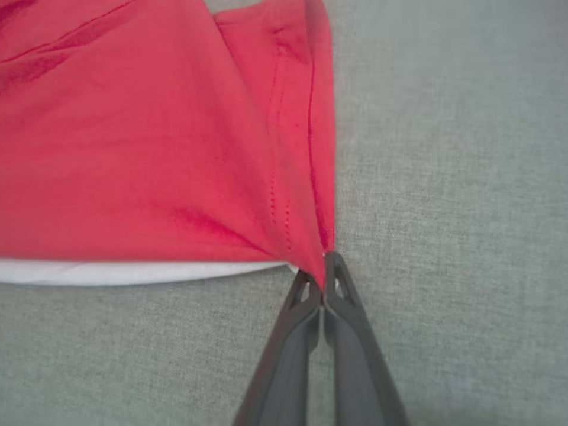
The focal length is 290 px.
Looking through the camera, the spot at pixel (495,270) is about 9.5 cm away.
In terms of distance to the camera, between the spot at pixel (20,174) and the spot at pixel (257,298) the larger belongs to the spot at pixel (20,174).
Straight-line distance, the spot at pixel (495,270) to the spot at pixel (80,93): 22.3 cm.
